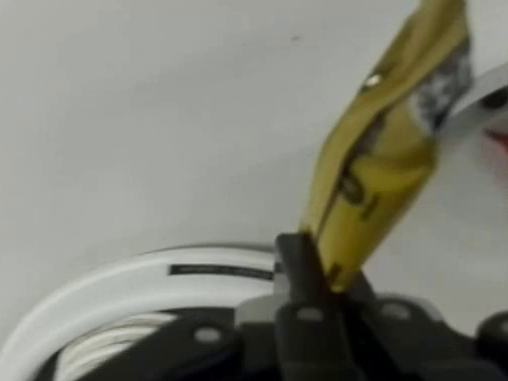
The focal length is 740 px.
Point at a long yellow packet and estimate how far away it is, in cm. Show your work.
Pixel: (375, 164)
Edges: (320, 255), (464, 15)
Size in pixels = sqrt((464 - 320)^2 + (255 - 15)^2) = 280 px
Actual size: about 5.4 cm
Distance = focal length * actual size / size in pixels = 740 * 5.4 / 280 = 14.3 cm
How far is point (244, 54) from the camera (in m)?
0.281
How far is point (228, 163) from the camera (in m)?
0.309
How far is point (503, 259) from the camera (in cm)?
33.3
